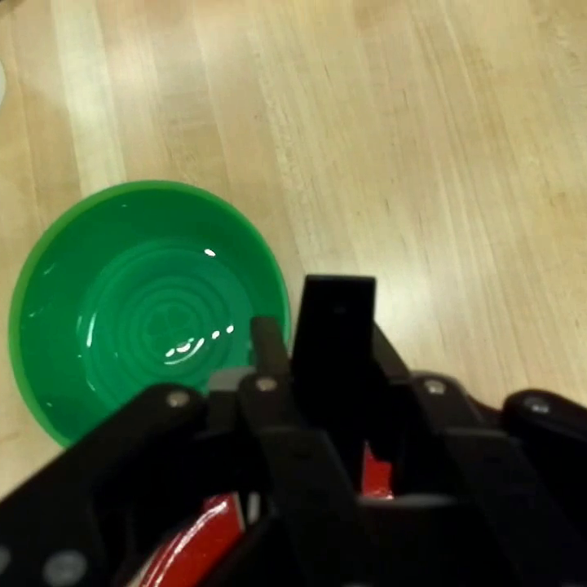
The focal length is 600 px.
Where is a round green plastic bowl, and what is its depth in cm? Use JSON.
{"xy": [149, 278], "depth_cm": 29.4}
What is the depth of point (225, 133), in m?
0.316
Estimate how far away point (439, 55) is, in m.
0.296
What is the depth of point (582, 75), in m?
0.279
